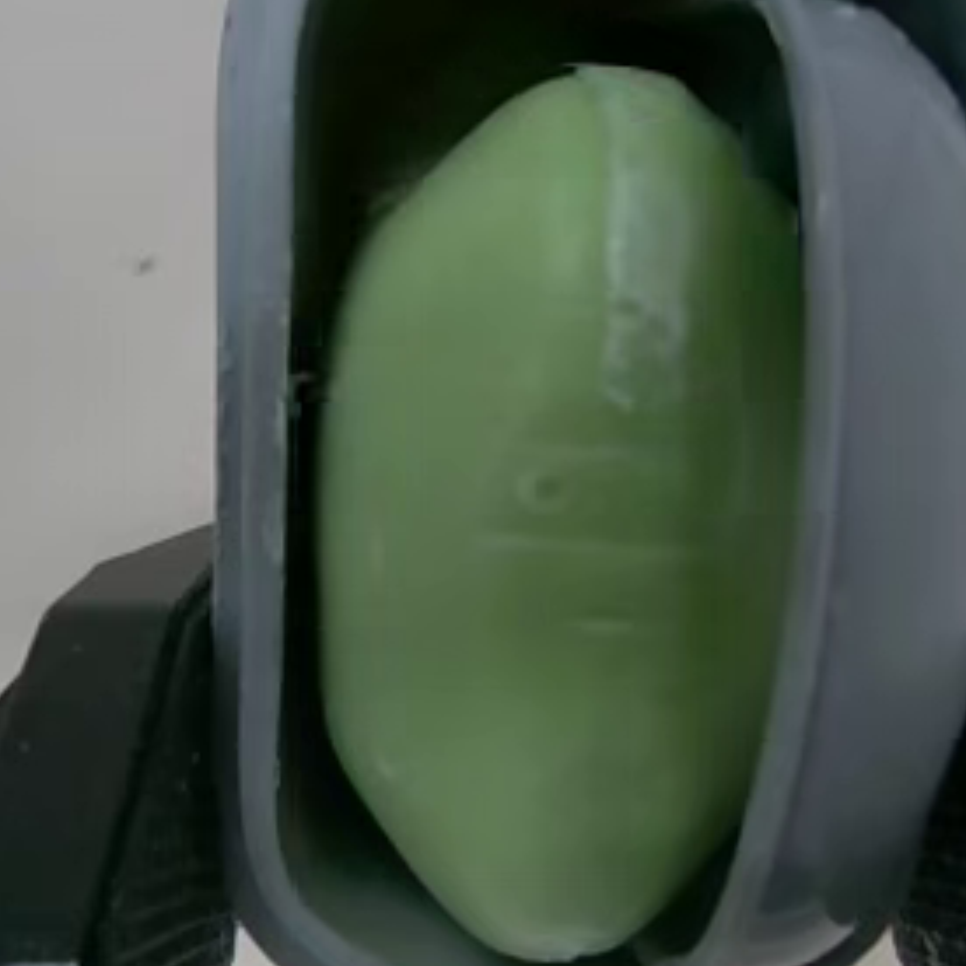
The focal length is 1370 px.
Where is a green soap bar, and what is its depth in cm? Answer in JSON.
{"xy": [561, 516], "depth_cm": 6.2}
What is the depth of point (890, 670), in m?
0.06
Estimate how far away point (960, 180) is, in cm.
6.0
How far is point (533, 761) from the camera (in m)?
0.07
